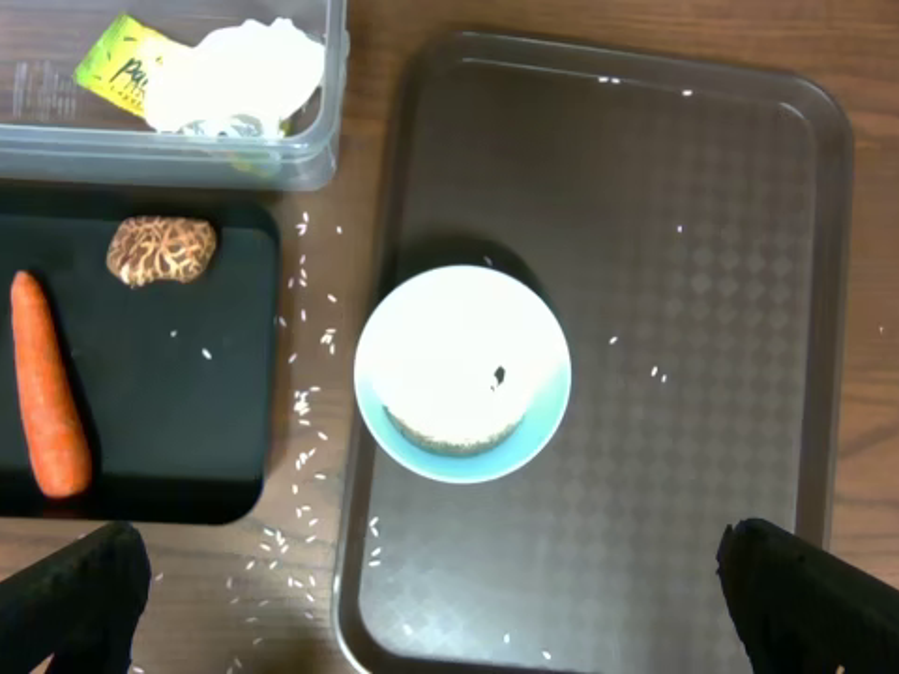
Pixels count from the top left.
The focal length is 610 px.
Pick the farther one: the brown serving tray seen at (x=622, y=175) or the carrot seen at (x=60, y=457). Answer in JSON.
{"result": "brown serving tray"}

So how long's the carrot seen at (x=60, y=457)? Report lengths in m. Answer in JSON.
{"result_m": 0.129}

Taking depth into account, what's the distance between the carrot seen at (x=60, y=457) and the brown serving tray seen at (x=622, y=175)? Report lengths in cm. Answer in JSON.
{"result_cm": 38.2}

